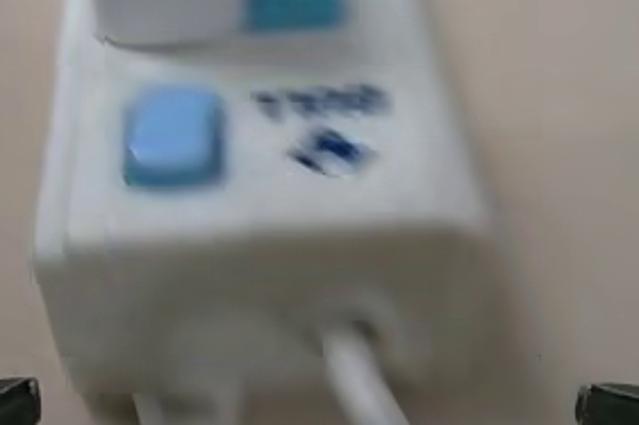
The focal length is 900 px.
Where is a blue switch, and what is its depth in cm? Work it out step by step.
Position in the image: (167, 132)
Edge pixels: (123, 136), (221, 136)
Apparent size = 221 - 123 = 98 px
True size ≈ 1.3 cm
Depth = focal length × true size / apparent size = 900 × 1.3 / 98 = 11.9 cm
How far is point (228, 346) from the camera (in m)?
0.123
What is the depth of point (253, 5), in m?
0.141
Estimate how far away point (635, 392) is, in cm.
9.5
